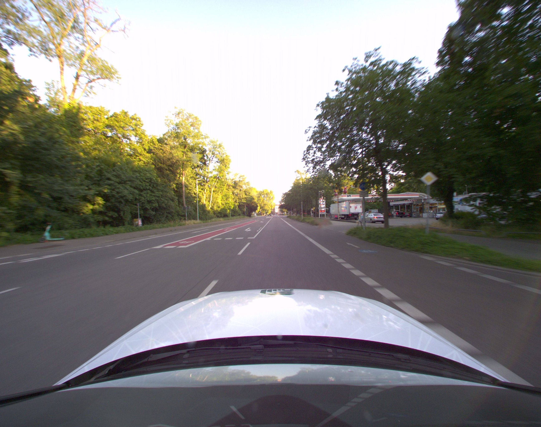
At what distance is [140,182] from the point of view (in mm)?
23296

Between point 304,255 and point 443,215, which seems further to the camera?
point 443,215

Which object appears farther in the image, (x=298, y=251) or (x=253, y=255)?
(x=298, y=251)

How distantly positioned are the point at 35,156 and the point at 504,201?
2919 cm

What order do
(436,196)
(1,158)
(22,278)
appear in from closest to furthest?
(22,278) → (1,158) → (436,196)

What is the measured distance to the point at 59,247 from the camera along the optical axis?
454 inches

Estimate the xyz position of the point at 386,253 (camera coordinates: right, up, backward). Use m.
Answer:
(4.23, -1.53, -7.62)

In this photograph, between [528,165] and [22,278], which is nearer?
[22,278]

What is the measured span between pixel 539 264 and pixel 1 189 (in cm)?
2338

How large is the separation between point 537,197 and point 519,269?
13.3 m

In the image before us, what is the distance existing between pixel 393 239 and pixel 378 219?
70.9 ft

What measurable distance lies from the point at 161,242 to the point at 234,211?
6482 centimetres

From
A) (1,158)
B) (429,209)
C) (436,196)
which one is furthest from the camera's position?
(429,209)

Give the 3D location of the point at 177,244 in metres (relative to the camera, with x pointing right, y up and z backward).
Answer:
(-5.23, -1.73, -10.96)

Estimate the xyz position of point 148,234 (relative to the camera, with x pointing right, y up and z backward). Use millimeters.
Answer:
(-12050, -2050, -19332)

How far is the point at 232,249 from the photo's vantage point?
8.89 m

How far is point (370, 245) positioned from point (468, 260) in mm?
3582

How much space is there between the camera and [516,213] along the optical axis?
12.3 meters

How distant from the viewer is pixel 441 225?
15.8 m

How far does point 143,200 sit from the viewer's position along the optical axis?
75.8 ft

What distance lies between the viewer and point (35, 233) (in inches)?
538

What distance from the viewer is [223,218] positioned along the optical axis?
57400 millimetres

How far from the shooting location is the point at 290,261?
658 cm
